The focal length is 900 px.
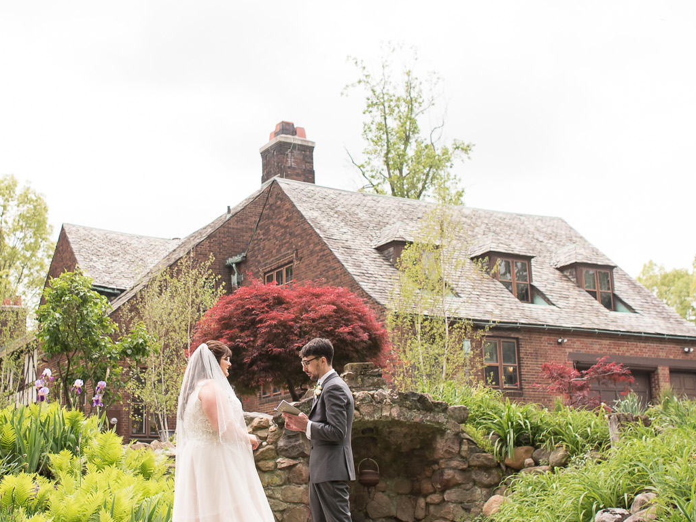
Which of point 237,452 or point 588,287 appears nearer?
point 237,452

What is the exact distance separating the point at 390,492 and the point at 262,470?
2.17m

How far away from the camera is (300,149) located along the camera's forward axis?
94.0ft

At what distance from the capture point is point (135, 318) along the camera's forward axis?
79.7ft

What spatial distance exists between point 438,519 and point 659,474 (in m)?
4.10

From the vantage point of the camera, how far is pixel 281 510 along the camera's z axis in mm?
11483

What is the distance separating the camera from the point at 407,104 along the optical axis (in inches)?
1528

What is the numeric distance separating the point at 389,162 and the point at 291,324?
23.6 meters

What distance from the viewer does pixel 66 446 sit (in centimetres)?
960

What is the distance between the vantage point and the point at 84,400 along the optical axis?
18073 mm

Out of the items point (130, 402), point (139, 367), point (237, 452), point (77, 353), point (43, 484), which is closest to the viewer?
point (237, 452)

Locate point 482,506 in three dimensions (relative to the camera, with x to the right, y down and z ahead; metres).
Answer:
(1.75, 3.22, 11.89)

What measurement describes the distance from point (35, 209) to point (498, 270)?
2170cm

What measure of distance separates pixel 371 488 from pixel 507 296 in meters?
12.4

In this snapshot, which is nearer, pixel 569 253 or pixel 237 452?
pixel 237 452

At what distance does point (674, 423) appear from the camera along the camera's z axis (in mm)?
11551

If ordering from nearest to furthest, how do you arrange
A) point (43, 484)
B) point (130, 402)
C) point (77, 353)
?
point (43, 484)
point (77, 353)
point (130, 402)

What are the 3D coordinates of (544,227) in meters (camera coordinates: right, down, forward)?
(6.49, -1.11, 30.56)

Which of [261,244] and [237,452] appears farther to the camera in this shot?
[261,244]

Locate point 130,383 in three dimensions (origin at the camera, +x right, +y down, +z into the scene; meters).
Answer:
(-4.82, 2.71, 19.59)

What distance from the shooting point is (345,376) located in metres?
12.7

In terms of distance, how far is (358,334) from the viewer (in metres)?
15.9

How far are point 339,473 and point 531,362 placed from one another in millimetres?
17090
